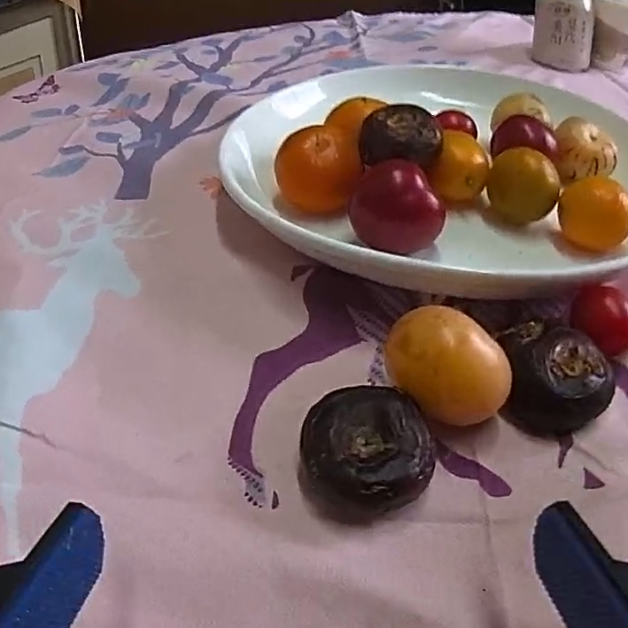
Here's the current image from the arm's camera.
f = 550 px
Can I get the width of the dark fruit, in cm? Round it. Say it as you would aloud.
Four centimetres
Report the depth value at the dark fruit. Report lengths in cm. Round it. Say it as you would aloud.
Sixteen centimetres
